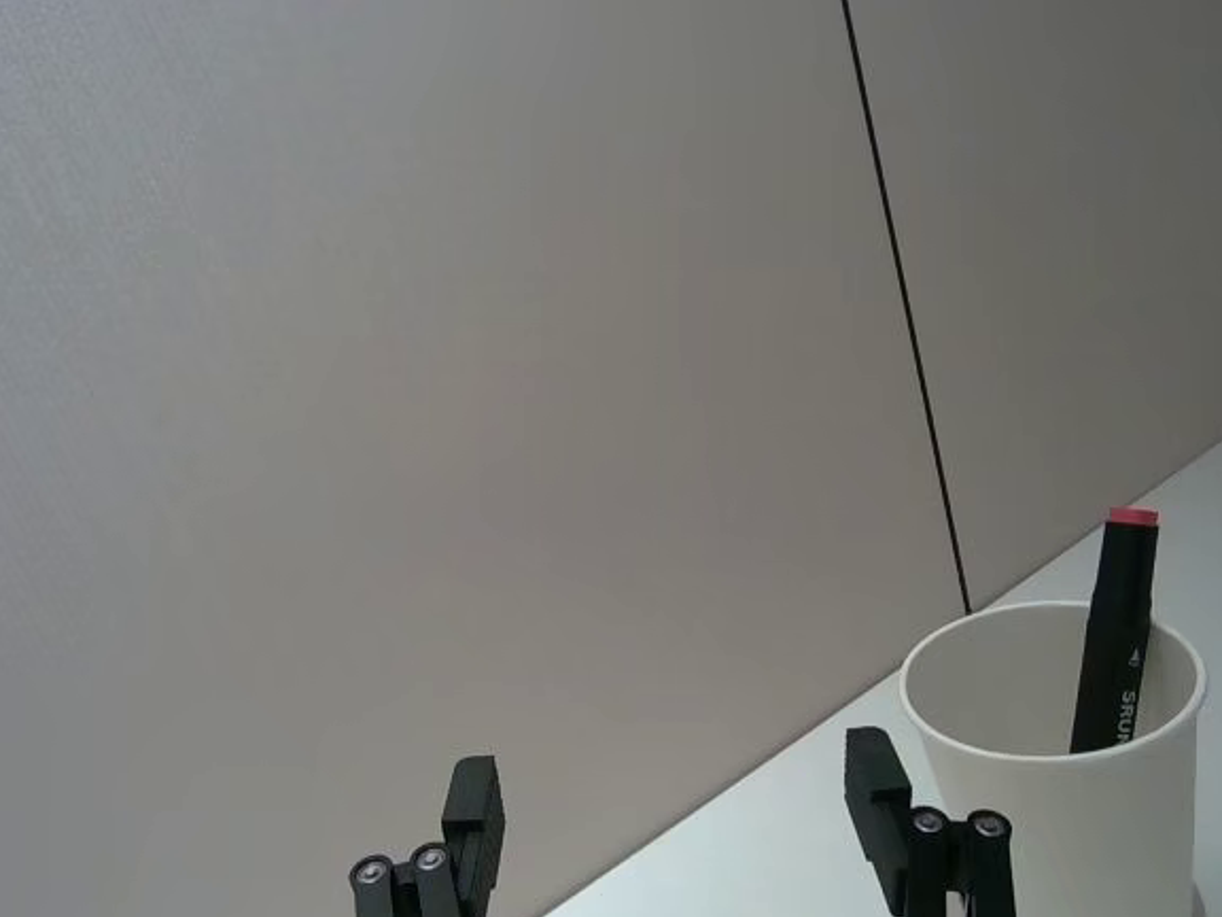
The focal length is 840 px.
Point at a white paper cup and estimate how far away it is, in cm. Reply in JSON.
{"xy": [1100, 850], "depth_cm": 24.6}
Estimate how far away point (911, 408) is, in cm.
47.0
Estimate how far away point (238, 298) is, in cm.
29.2
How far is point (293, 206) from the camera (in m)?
0.297
